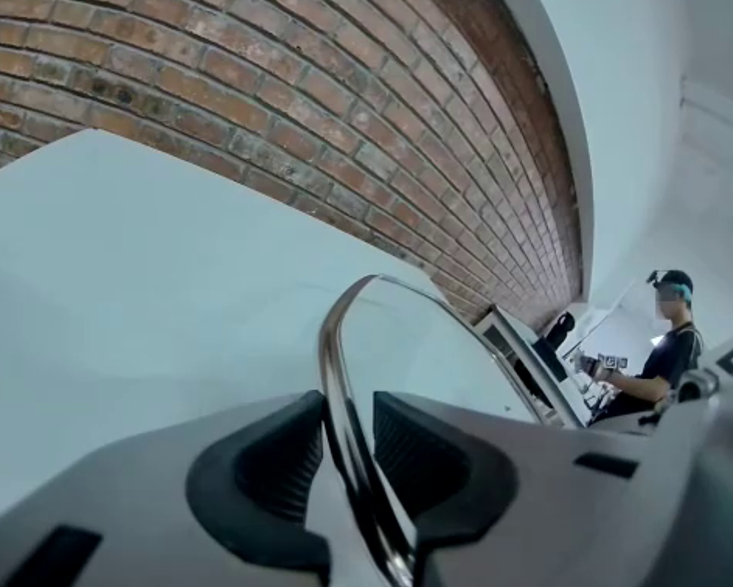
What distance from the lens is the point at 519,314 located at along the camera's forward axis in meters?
1.775

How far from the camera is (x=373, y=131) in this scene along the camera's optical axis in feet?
1.558

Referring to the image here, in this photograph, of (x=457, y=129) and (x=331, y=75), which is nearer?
(x=331, y=75)

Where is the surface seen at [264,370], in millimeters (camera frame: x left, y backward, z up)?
(75, -164, -59)

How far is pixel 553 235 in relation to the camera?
1128 mm

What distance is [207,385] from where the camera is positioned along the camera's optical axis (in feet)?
0.412

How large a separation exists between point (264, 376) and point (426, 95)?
0.645m

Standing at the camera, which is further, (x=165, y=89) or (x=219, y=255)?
(x=165, y=89)

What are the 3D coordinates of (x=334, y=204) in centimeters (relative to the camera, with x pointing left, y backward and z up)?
(8.0, -57.3, 22.9)

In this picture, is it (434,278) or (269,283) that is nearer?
(269,283)

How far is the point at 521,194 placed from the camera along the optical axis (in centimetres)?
80.7

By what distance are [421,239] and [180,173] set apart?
2.271 ft

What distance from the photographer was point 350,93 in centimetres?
40.0

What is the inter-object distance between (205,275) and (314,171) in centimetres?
41.1

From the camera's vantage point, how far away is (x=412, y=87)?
428mm

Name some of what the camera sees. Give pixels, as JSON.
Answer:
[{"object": "person", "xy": [665, 339]}]

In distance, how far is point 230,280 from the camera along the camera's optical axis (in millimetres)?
202

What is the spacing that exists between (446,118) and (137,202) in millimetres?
666
